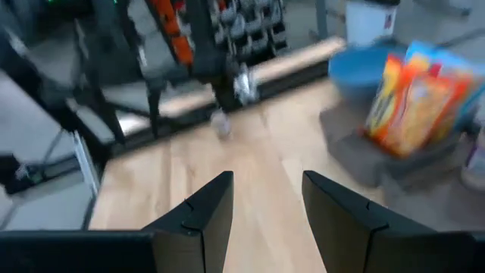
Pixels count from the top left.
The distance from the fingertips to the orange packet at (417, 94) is 361 mm.
